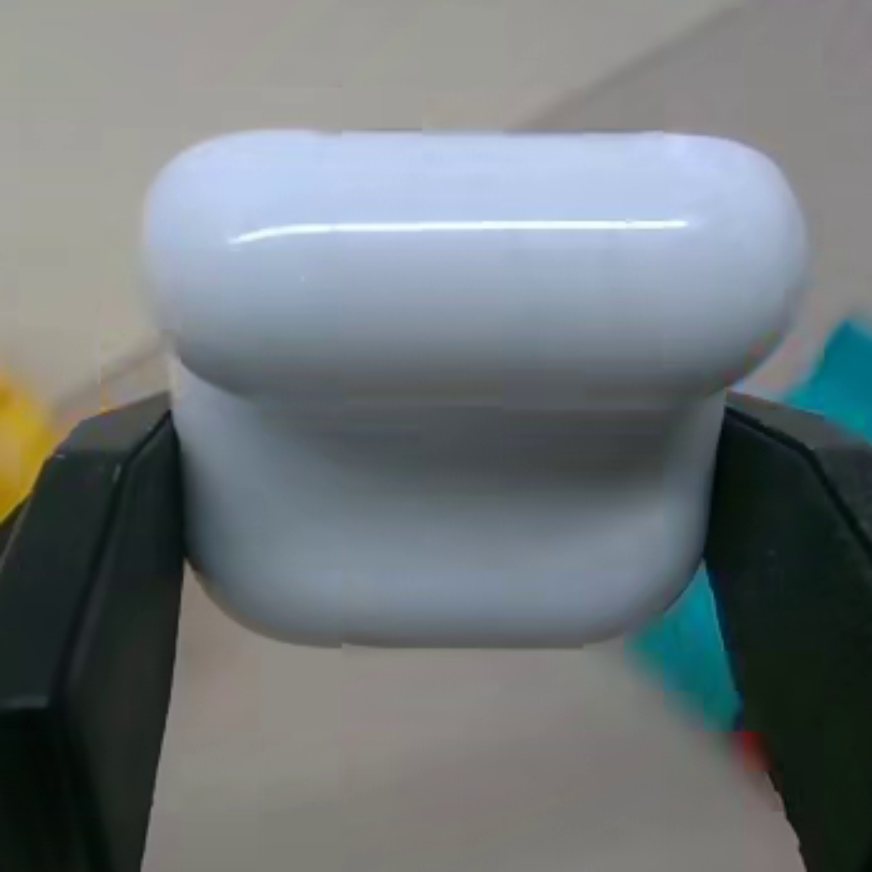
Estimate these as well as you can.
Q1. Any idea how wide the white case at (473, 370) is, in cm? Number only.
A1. 4.5

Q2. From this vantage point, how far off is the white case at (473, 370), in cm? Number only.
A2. 7.4

